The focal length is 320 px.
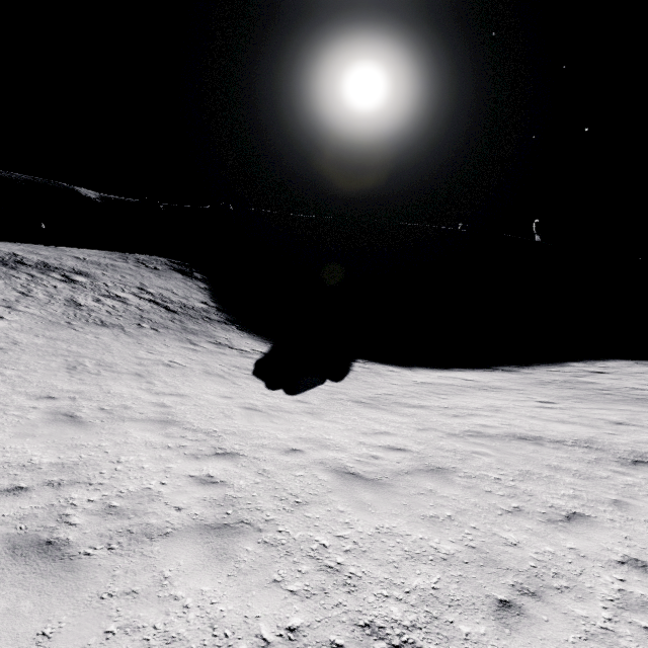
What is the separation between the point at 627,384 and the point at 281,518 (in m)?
20.0

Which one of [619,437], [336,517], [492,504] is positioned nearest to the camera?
[336,517]

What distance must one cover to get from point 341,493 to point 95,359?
1014 centimetres

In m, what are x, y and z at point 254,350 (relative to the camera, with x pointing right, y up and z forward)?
(-3.92, -1.52, 18.30)

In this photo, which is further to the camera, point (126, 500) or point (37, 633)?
point (126, 500)

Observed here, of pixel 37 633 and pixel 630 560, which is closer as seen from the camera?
pixel 37 633

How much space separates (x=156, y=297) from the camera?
24.3 m

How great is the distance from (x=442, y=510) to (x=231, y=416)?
5.41 metres

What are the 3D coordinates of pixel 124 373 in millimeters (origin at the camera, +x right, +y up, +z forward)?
(-6413, -1575, 10391)

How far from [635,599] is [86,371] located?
489 inches

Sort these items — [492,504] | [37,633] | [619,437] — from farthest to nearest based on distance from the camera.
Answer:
[619,437], [492,504], [37,633]

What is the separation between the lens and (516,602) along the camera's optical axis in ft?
10.7

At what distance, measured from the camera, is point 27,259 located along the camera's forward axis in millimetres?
23922

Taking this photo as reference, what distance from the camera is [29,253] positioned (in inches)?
1024

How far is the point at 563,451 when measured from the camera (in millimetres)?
8023

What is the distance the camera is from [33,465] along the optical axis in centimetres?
471

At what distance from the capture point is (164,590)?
9.62 ft

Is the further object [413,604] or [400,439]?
[400,439]

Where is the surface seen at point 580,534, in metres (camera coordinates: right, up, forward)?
(3.64, -2.98, 4.60)

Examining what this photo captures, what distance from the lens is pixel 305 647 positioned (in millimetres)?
2578

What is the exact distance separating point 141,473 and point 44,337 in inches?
428

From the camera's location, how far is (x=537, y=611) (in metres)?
3.19

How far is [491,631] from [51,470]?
5.72 meters
